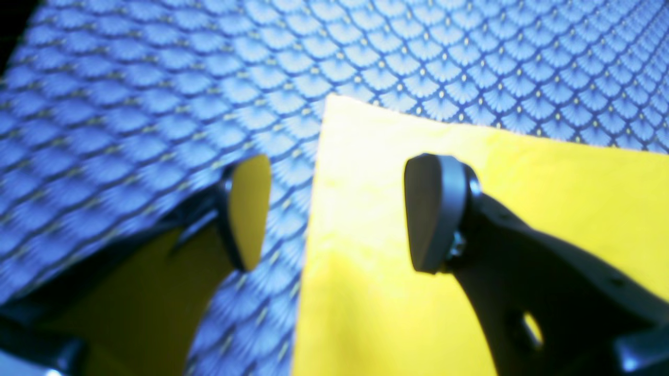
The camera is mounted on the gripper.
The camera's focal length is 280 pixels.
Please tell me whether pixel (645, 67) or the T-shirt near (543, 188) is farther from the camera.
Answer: pixel (645, 67)
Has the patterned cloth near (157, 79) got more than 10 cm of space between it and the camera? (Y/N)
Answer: Y
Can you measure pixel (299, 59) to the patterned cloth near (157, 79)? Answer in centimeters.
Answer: approximately 12.1 cm
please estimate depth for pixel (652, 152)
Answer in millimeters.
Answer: approximately 270 mm
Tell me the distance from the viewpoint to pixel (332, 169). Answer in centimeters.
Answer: approximately 23.3 cm
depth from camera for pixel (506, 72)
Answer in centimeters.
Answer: approximately 26.9 cm
